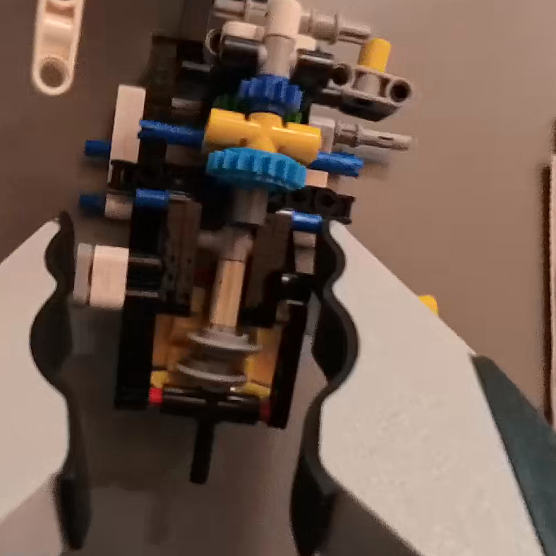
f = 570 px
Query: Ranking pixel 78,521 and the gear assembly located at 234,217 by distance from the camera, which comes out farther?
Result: the gear assembly located at 234,217
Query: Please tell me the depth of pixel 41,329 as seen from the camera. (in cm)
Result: 9.1 centimeters
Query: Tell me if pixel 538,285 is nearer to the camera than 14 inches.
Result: yes
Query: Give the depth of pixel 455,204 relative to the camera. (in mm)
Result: 195 millimeters
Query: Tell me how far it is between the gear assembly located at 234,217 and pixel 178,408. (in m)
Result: 0.048 meters
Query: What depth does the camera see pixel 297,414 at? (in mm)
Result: 174 millimeters
